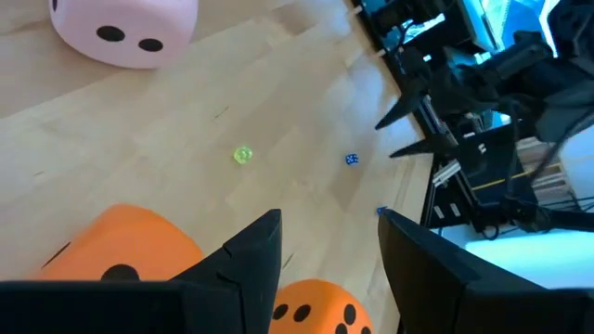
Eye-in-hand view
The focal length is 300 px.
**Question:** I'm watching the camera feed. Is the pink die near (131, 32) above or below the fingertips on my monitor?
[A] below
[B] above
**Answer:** [B] above

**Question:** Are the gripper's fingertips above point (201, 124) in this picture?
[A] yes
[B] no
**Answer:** [B] no

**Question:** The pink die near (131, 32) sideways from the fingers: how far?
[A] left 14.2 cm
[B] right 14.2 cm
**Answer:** [A] left 14.2 cm

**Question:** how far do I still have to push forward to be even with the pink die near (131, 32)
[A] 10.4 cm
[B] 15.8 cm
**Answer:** [B] 15.8 cm

